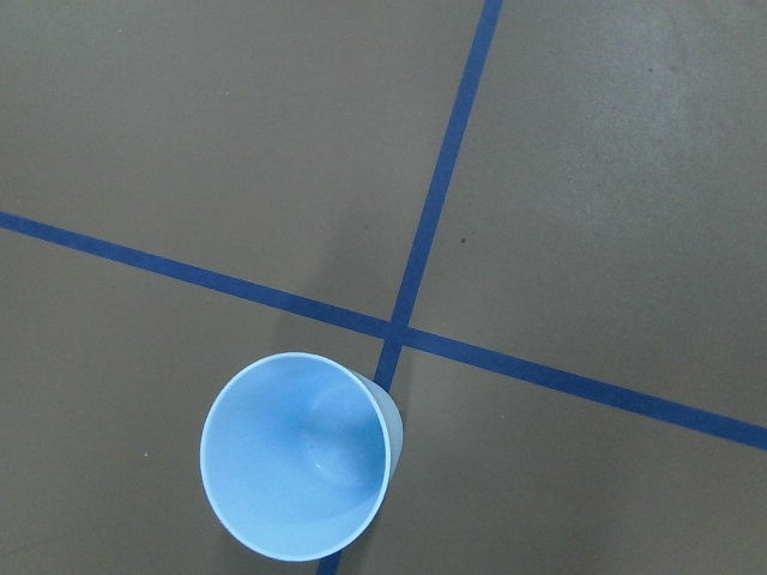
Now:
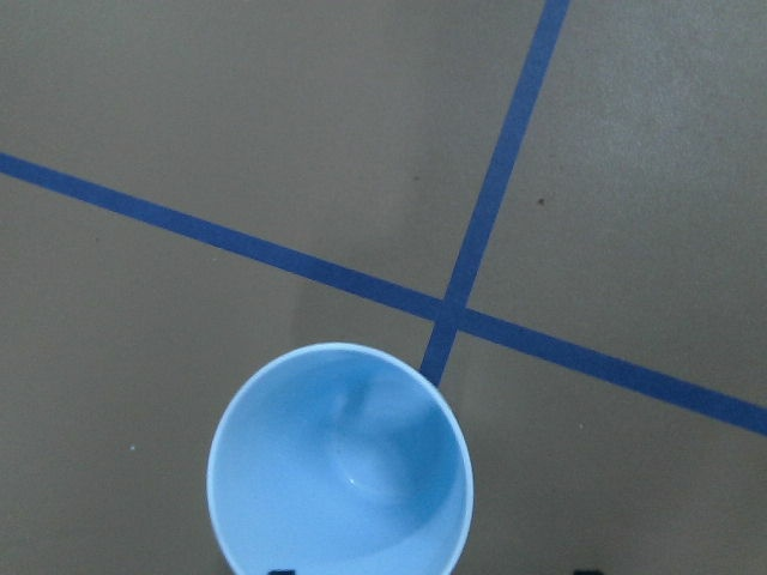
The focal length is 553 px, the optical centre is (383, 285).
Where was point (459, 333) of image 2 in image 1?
[403, 347]
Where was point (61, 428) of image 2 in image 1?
[88, 442]
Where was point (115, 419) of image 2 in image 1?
[132, 433]
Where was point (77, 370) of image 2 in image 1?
[100, 394]
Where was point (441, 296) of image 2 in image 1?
[388, 318]
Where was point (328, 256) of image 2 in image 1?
[299, 291]
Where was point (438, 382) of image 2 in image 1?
[388, 388]
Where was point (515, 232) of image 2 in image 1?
[444, 265]
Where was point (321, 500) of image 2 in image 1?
[295, 483]
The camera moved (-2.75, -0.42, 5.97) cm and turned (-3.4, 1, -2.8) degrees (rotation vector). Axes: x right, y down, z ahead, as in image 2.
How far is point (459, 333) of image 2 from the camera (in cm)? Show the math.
Same point in image 1: (403, 347)
Lens distortion: small
Without the rotation = (403, 347) rotated by (3.4, -1, 2.8) degrees = (391, 315)
Parallax in x = 391 - 459 = -68 px
Pixels from centre = 391 - 383 = 8 px
Depth = (focal length · move right - pixels from centre · move ahead) / parallax = (553 · (-2.75) - 8 · 5.97) / (-68) = (-1520.75 - 47.76) / (-68) = -1568.51 / (-68) = 23.1 cm
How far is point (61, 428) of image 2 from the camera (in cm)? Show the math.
Same point in image 1: (88, 442)
Lens distortion: small
Without the rotation = (88, 442) rotated by (3.4, -1, 2.8) degrees = (73, 394)
Parallax in y = 394 - 428 = -34 px
Pixels from centre = 394 - 285 = 109 px
Depth = (focal length · move down - pixels from centre · move ahead) / parallax = (553 · (-0.42) - 109 · 5.97) / (-34) = (-232.26 - 650.73) / (-34) = -882.99 / (-34) = 26.0 cm
